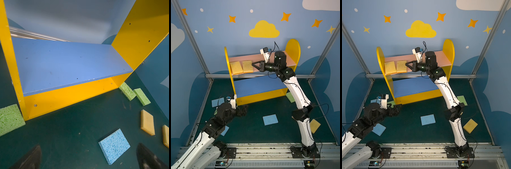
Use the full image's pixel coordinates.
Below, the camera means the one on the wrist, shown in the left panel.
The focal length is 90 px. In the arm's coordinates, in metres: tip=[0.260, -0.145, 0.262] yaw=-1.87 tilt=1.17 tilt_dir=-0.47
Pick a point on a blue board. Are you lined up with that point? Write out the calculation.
Blue board: at (67, 64)
Spot straight below the gripper: (54, 165)
Gap right in the picture ≈ -0.029 m (measured parallel to the ground, though from here the point appears right of the landing spot)
Gap up in the picture ≈ 0.241 m
Picture right, in the arm's axes = (cos(yaw), sin(yaw)) = (cos(-1.87), sin(-1.87)) = (-0.295, -0.956)
Picture up, in the arm's axes = (-sin(yaw), cos(yaw)) = (0.956, -0.295)
Move = gap right × picture right + gap up × picture up = -0.029 × (-0.295, -0.956) + 0.241 × (0.956, -0.295) = (0.239, -0.043) m
Target = tip + move = (0.260, -0.145) + (0.239, -0.043) = (0.499, -0.188) m
Distance to move = √(0.239² + (-0.043)²) = 0.243 m
Lined up (within 0.02 m)? 0.243 ≥ 0.02, so no
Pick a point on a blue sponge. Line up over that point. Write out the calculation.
Blue sponge: at (114, 146)
Spot straight below the gripper: (54, 165)
Gap right in the picture ≈ 0.208 m
Gap up in the picture ≈ 0.057 m
Picture right, in the arm's axes = (cos(yaw), sin(yaw)) = (cos(-1.87), sin(-1.87)) = (-0.295, -0.956)
Picture up, in the arm's axes = (-sin(yaw), cos(yaw)) = (0.956, -0.295)
Move = gap right × picture right + gap up × picture up = 0.208 × (-0.295, -0.956) + 0.057 × (0.956, -0.295) = (-0.007, -0.216) m
Target = tip + move = (0.260, -0.145) + (-0.007, -0.216) = (0.253, -0.361) m
Distance to move = √((-0.007)² + (-0.216)²) = 0.216 m
Lined up already (within 0.02 m)? 0.216 ≥ 0.02, so no
